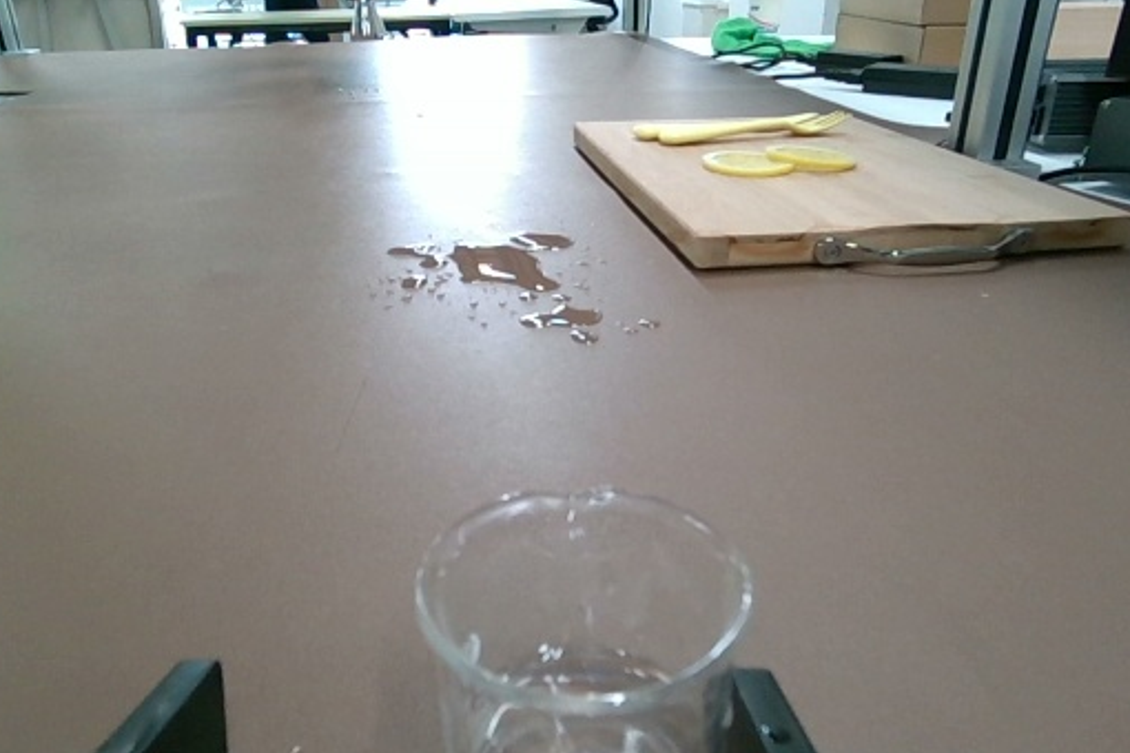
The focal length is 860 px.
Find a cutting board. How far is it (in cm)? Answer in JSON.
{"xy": [916, 196], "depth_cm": 48.1}
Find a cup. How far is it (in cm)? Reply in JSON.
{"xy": [581, 616], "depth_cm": 19.3}
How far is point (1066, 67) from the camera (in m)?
0.719
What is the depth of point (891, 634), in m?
0.196
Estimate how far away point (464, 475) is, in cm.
25.9
